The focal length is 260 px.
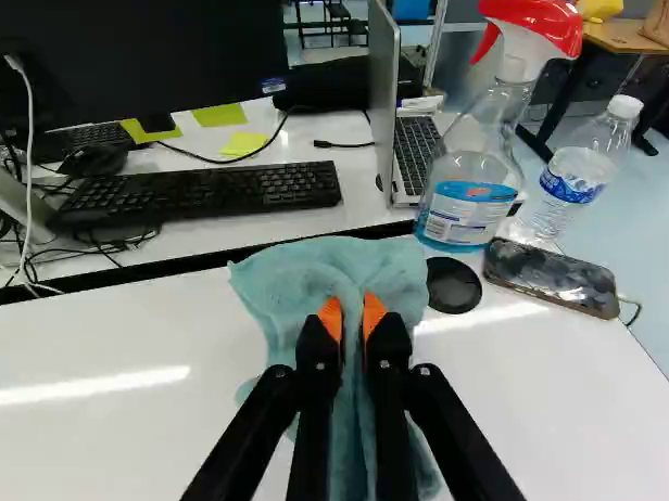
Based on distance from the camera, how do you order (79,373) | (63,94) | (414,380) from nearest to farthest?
1. (414,380)
2. (79,373)
3. (63,94)

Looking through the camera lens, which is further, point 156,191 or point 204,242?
point 156,191

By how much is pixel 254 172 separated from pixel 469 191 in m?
0.352

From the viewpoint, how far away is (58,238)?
1.338 feet

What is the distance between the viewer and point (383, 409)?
0.101 meters

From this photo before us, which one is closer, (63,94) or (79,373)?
(79,373)

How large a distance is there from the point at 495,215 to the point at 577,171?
3.60 inches

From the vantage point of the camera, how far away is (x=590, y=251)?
1.263 meters

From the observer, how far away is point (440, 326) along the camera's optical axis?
0.306 meters

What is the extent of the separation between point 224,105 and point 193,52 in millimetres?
86

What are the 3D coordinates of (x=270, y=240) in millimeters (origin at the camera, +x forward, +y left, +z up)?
(406, 97, 15)

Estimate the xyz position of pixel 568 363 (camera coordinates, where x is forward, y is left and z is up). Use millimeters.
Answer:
(268, -264, -128)

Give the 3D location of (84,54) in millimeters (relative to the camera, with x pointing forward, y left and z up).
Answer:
(309, 287, 225)

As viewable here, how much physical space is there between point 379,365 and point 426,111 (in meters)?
0.638

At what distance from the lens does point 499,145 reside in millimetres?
266

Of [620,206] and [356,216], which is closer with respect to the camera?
[356,216]

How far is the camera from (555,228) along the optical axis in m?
0.327

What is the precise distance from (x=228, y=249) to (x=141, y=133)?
0.770ft

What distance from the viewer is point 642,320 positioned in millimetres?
1028

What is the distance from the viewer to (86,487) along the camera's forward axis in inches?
8.80

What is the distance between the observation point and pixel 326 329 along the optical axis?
13.6 centimetres

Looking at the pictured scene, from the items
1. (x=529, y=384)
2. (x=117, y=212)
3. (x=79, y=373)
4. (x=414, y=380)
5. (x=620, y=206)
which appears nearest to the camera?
(x=414, y=380)

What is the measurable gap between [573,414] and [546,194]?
0.249 m
